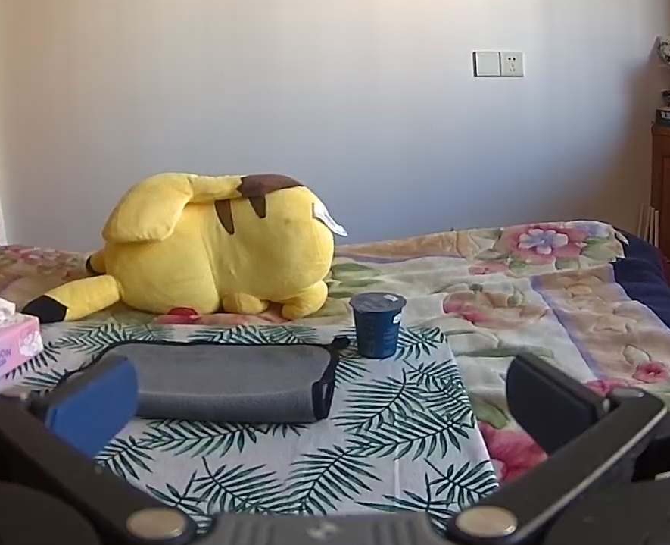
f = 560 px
nearer of point [36, 346] and point [421, 39]: point [36, 346]
dist point [36, 346] to point [95, 106] (m): 1.46
farther object (point [95, 106] | point [197, 404]): point [95, 106]
